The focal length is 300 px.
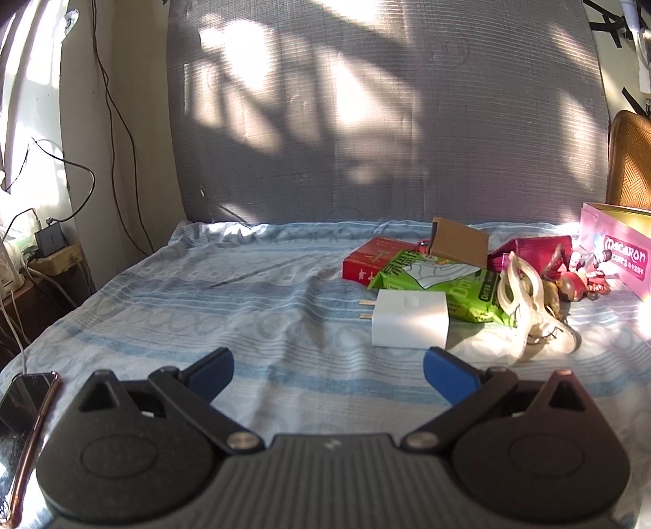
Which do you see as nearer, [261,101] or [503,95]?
[503,95]

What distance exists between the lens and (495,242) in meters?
0.406

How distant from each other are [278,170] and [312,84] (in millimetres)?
152

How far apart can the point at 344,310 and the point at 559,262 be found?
234mm

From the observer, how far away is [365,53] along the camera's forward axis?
355 mm

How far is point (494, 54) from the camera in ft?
1.026

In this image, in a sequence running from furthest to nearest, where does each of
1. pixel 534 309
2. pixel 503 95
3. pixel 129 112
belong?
pixel 129 112
pixel 503 95
pixel 534 309

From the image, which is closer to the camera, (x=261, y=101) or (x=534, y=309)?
(x=534, y=309)

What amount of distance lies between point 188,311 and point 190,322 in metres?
0.026

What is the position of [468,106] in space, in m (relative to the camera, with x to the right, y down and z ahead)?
(0.203, -0.254, 0.364)

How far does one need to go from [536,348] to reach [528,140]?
35.5 centimetres

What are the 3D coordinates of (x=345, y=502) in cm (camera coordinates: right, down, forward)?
(0.2, 3.8, 4.1)

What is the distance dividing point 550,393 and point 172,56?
0.647 metres

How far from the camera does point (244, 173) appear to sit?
475 mm

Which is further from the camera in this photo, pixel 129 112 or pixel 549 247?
pixel 129 112

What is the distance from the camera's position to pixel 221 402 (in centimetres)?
16.9

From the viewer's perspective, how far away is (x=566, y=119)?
0.326 meters

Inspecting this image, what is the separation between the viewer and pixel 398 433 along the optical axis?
0.475 feet

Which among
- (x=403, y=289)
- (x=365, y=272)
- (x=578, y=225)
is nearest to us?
(x=403, y=289)

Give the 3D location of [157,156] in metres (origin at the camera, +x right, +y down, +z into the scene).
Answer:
(-0.335, -0.232, 0.476)

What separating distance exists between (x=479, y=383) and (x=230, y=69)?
0.533 metres

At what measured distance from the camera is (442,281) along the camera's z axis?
0.251 metres

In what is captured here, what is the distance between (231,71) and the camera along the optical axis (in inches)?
15.49
